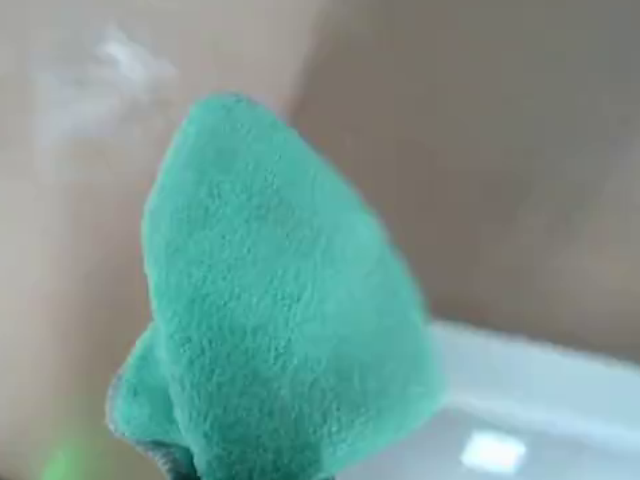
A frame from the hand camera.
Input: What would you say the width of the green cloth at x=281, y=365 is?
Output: Somewhere near 89 millimeters.
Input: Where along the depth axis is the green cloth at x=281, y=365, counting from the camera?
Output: Somewhere near 132 millimeters.
